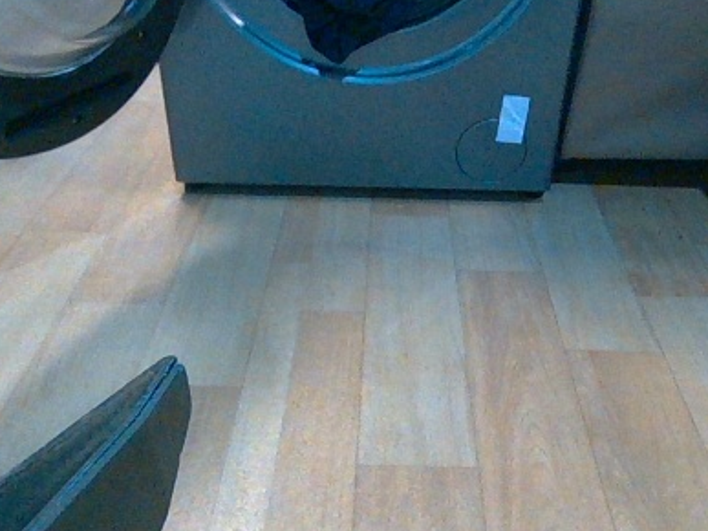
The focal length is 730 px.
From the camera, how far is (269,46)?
42.74 inches

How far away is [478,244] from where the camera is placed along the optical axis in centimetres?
113.7

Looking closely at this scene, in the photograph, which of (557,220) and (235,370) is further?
(557,220)

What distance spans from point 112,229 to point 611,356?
0.765 metres

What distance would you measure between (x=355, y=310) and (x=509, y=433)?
0.280 metres

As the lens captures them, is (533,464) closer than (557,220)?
Yes

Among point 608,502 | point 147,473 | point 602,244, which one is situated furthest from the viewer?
point 602,244

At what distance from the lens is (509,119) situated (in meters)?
1.139

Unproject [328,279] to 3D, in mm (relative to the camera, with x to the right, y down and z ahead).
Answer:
(-36, 19, 1065)

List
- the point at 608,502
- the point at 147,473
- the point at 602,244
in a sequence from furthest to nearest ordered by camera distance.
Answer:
the point at 602,244 → the point at 608,502 → the point at 147,473

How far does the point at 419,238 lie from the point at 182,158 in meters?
0.409

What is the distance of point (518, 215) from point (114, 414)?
1.165 meters

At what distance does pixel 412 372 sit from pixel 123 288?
427 mm

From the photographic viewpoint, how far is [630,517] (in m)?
0.740

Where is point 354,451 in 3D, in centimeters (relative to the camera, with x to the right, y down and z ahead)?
(0.1, 20.5, 81.5)

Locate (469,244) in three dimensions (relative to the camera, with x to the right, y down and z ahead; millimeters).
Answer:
(181, -33, 1137)

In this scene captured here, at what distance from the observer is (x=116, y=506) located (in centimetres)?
8.5

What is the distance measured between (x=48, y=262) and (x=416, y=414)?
0.597 meters

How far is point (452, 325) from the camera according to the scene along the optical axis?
0.984m

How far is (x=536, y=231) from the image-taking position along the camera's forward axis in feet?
3.831

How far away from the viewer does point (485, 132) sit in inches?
45.47

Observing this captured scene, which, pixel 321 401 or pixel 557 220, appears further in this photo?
pixel 557 220

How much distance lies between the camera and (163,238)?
114.3cm
